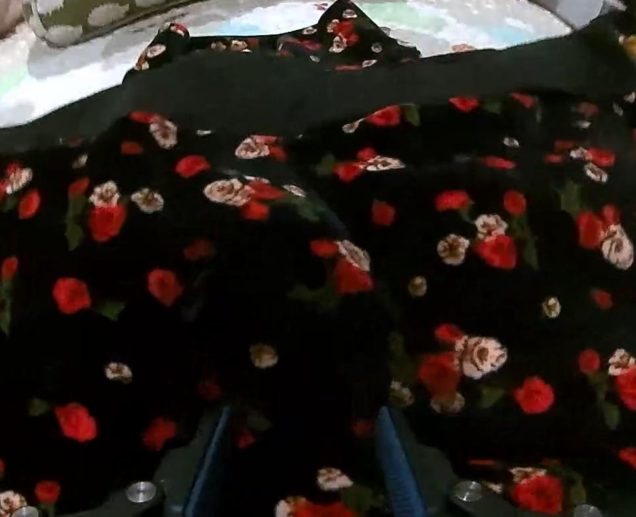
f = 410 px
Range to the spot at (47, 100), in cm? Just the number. 27.1
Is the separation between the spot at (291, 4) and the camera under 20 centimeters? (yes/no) No
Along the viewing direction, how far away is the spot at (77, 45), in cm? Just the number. 34.0
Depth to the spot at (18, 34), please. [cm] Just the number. 40.3
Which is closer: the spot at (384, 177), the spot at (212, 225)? spot at (212, 225)
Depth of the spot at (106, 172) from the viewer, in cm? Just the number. 13.4
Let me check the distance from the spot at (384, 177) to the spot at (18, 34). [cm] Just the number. 60.0
